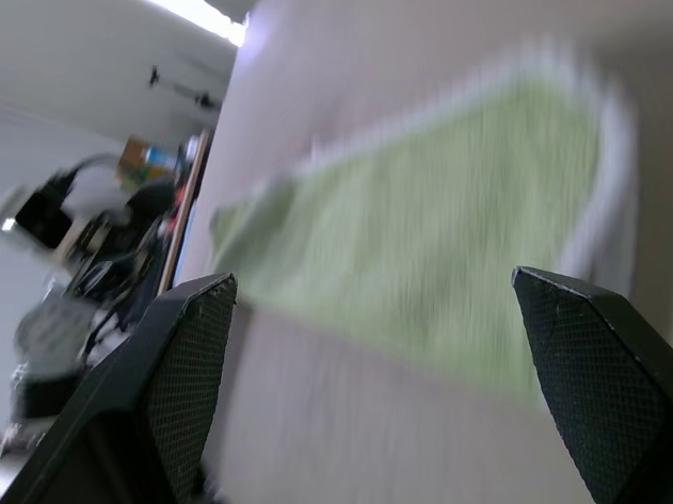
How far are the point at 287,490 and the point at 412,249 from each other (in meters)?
0.179

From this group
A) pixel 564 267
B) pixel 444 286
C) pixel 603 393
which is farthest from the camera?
pixel 444 286

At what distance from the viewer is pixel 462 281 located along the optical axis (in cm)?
18.1

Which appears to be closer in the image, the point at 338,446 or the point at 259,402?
the point at 338,446

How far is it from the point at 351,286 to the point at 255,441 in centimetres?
16.3

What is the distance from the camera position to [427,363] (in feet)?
0.628

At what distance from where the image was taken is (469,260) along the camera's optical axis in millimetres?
181

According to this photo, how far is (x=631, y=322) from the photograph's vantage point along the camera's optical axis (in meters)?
0.069

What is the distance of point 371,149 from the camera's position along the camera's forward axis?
27.6cm

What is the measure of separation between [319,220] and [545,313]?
0.235 metres

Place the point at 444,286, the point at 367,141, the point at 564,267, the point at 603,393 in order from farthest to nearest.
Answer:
the point at 367,141
the point at 444,286
the point at 564,267
the point at 603,393

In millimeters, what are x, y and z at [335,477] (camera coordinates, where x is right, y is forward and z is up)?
(-1, 231, -124)

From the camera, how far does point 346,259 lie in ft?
0.870

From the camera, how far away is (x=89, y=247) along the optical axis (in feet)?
1.123

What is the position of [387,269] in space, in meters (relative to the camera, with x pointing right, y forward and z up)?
(0.027, 0.227, -0.009)

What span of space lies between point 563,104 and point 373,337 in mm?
138

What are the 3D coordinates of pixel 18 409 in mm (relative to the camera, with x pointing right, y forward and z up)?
(-290, 379, -144)

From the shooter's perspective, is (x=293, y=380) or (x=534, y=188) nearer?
(x=534, y=188)

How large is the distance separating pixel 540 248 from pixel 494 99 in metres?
0.080

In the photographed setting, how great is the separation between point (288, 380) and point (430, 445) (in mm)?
141

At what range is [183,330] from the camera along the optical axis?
2.72 inches

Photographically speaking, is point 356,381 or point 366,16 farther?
point 366,16

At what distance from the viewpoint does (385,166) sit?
25.6cm
